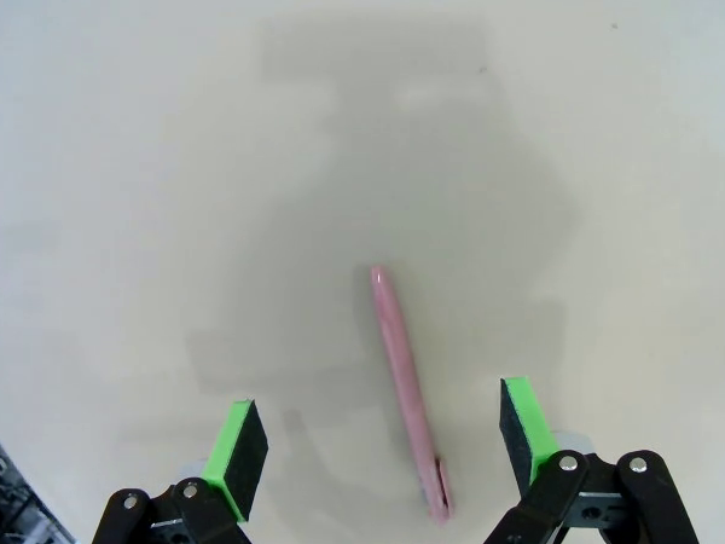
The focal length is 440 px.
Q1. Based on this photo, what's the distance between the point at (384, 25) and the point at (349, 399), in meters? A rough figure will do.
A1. 0.15 meters

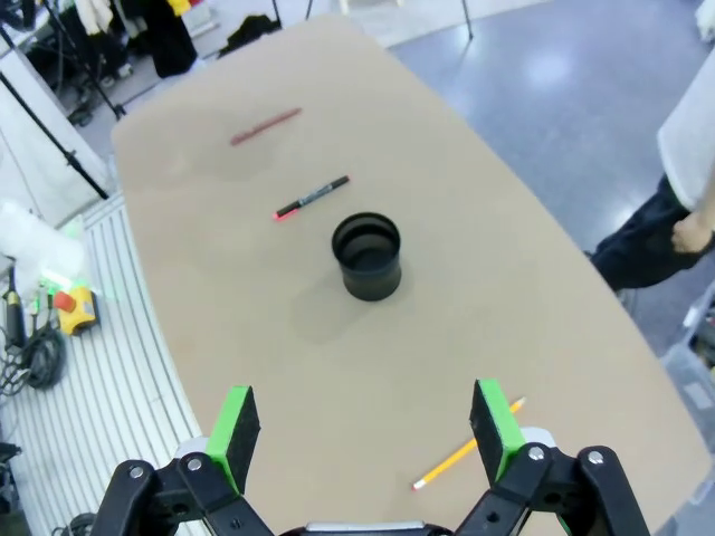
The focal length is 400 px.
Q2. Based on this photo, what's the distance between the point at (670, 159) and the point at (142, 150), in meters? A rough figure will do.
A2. 1.14 meters

